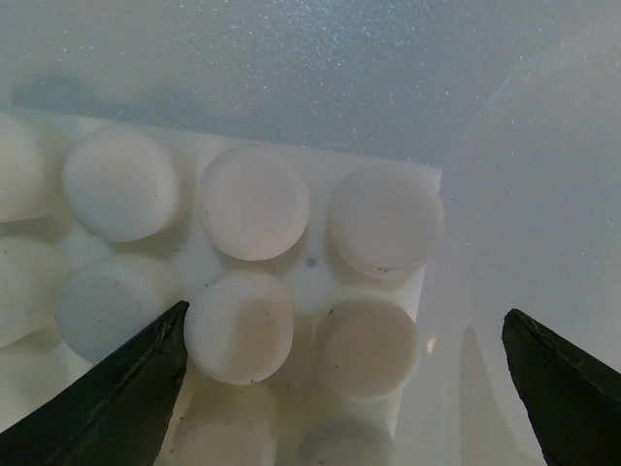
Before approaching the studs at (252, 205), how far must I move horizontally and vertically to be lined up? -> left 2.1 centimeters; up 3.2 centimeters
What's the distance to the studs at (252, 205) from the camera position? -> around 8.7 centimeters
